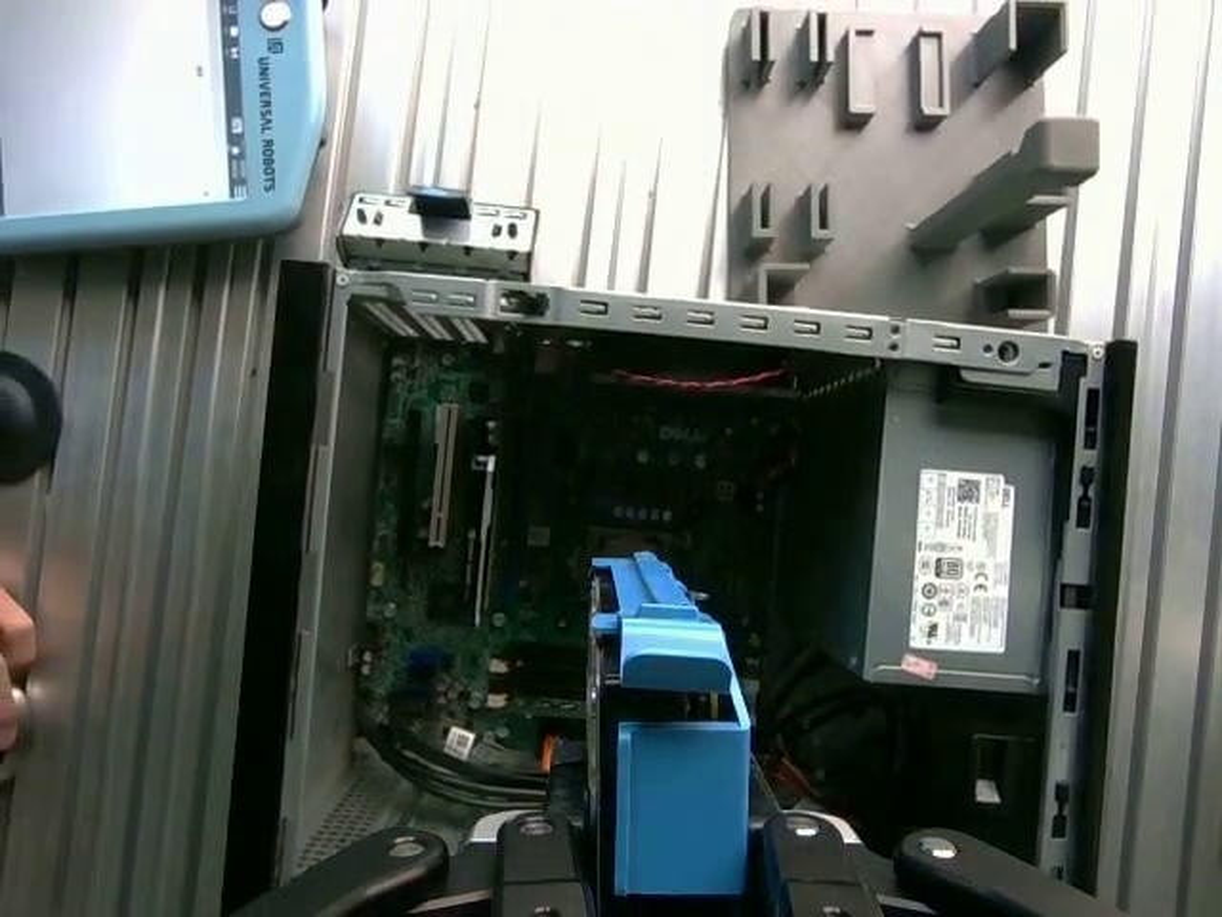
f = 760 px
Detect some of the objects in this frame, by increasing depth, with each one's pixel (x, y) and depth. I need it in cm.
silver metal bracket: [377, 230], 34.6 cm
green motherboard: [505, 470], 41.1 cm
blue teach pendant tablet: [123, 121], 44.5 cm
black round knob: [31, 419], 46.3 cm

